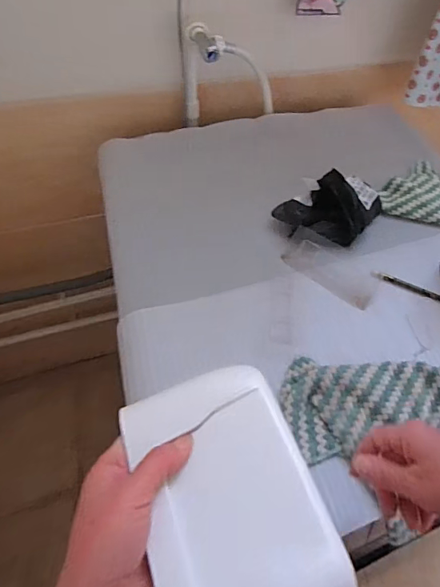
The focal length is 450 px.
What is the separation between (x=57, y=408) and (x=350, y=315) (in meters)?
1.032

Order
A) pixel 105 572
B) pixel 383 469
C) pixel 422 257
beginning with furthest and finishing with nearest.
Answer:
pixel 422 257 → pixel 383 469 → pixel 105 572

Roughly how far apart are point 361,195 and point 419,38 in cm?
47.0

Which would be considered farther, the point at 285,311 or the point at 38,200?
the point at 38,200

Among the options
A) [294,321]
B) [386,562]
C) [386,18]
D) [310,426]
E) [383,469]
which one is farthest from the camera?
[386,562]

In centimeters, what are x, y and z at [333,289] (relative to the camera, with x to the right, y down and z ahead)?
(15.1, -0.7, 58.7)

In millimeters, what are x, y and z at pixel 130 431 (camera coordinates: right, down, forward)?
(-59, 91, 361)

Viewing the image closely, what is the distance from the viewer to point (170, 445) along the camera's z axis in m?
0.344

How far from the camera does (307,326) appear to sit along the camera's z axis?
562mm

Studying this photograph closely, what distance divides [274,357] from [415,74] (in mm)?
617

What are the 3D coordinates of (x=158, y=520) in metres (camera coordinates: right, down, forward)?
(-0.033, 0.134, 0.328)

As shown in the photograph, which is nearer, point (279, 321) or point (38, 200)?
point (279, 321)

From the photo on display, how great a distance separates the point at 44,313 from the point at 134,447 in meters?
0.968

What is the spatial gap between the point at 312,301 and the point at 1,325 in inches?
35.03

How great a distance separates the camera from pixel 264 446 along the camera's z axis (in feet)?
1.131

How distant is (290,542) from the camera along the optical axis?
1.036ft

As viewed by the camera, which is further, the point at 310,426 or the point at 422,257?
the point at 422,257

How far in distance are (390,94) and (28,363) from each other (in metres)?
1.166

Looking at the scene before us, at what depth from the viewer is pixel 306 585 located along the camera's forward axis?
30.7cm

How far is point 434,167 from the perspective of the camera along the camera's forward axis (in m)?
0.712

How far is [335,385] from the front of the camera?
1.635ft

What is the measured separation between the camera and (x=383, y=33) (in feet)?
2.597

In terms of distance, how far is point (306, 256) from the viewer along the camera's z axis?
2.021 ft
